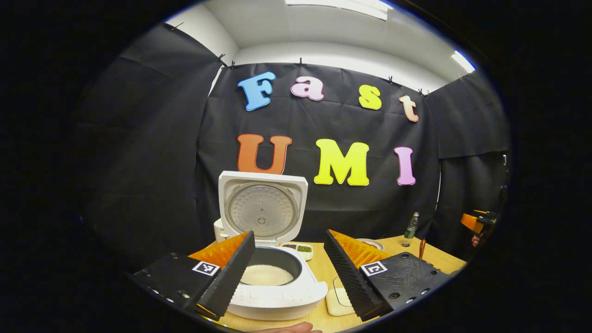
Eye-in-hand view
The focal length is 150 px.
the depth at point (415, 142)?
Approximately 78.7 cm.
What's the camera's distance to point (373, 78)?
Approximately 83.1 cm.
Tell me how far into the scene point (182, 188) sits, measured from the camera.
Approximately 63.7 cm.
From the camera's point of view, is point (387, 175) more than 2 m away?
No.
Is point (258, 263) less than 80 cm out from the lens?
Yes.
